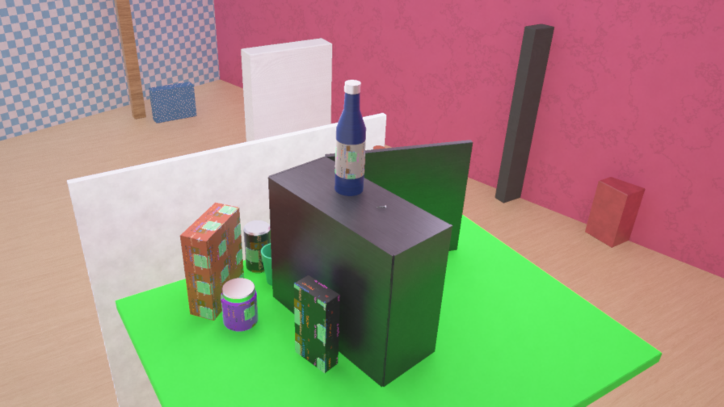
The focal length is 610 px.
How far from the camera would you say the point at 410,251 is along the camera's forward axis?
111.2 centimetres

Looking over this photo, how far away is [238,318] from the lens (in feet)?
4.41

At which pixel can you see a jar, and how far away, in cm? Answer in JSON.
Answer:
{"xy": [239, 304], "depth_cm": 132.7}

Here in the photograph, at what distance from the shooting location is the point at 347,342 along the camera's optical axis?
129.1 centimetres

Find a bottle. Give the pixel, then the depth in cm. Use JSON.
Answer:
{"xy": [350, 144], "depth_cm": 119.8}

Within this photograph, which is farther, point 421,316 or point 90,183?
point 90,183

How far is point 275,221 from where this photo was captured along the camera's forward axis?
1350 mm

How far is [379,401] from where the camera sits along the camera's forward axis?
1.22m

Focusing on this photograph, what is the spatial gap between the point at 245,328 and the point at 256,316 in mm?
36

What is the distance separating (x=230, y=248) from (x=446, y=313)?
52.6 centimetres

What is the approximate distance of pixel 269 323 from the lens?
4.584ft

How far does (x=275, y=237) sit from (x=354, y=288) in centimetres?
26.1

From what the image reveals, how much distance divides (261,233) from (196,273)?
210 millimetres

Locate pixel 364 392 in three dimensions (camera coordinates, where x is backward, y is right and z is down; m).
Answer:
(-1.235, 0.004, 0.379)

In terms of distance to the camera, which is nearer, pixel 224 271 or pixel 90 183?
pixel 224 271

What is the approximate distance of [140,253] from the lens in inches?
70.77

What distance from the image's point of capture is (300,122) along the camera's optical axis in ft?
9.45

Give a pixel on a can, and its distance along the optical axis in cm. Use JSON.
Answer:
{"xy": [255, 244], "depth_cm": 150.5}

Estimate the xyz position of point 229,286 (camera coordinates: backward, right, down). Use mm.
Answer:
(-1352, -290, 182)

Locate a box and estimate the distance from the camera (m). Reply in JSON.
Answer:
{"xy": [212, 258], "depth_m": 1.327}

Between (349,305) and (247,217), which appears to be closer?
(349,305)
